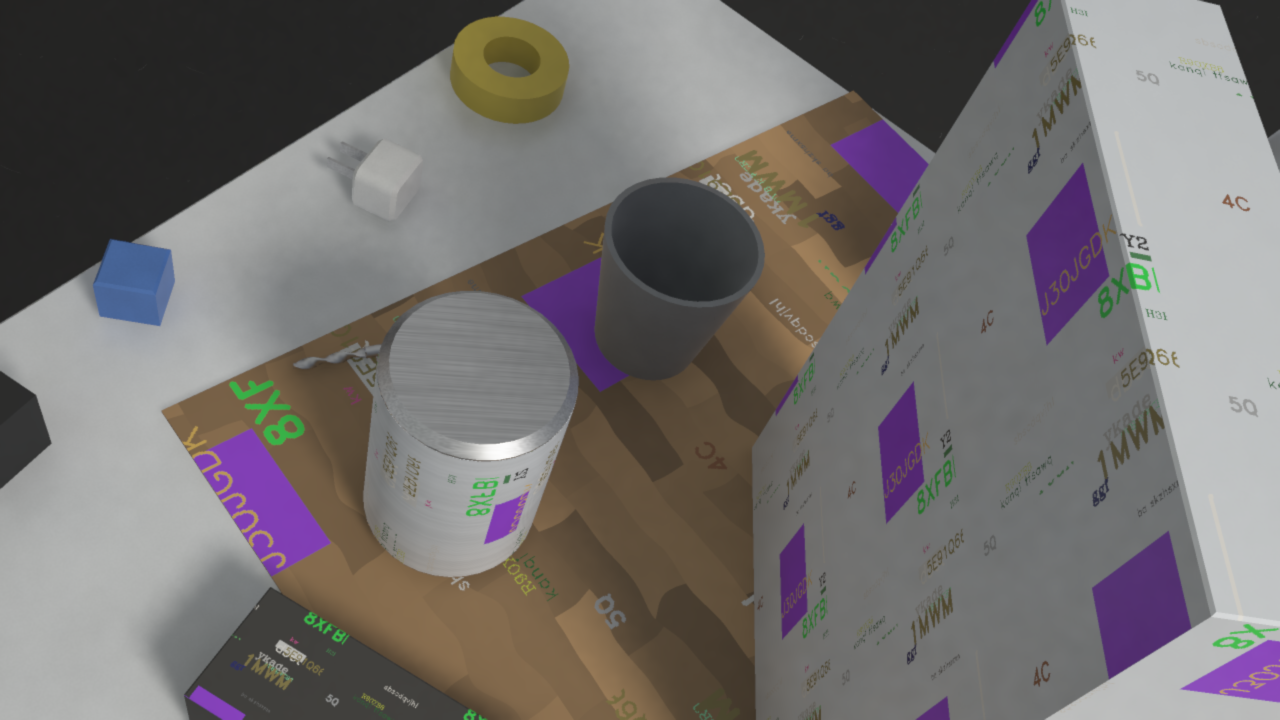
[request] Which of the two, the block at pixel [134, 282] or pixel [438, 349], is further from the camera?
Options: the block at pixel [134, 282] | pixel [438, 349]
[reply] the block at pixel [134, 282]
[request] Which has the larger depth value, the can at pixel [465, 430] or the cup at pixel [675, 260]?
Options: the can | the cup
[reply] the cup
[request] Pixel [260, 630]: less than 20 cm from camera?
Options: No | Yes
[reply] No
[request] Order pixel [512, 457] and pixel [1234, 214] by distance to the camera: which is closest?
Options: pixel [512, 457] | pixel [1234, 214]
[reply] pixel [1234, 214]
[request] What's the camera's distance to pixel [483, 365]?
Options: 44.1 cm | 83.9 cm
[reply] 44.1 cm
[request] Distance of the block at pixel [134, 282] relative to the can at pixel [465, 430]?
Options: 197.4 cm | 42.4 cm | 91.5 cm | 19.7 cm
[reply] 19.7 cm
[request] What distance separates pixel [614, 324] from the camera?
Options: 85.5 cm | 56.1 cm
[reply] 56.1 cm
